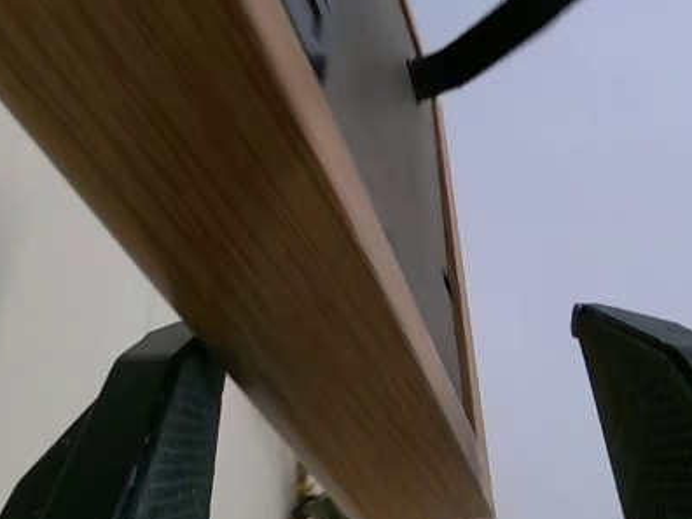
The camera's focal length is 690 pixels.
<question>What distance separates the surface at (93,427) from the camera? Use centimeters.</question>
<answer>6.9 centimeters</answer>
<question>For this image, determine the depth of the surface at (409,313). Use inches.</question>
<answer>3.4 inches</answer>
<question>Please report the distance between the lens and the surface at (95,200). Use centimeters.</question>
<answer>7.1 centimeters</answer>
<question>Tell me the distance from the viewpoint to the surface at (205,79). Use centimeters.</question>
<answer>6.3 centimeters</answer>
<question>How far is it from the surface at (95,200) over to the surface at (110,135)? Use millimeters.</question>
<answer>8 millimeters</answer>
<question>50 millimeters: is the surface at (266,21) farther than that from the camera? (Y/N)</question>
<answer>Y</answer>
